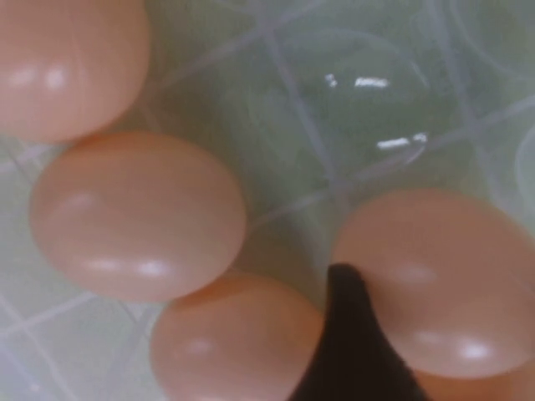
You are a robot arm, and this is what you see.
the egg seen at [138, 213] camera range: 0.12 meters
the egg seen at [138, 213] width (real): 0.05 meters
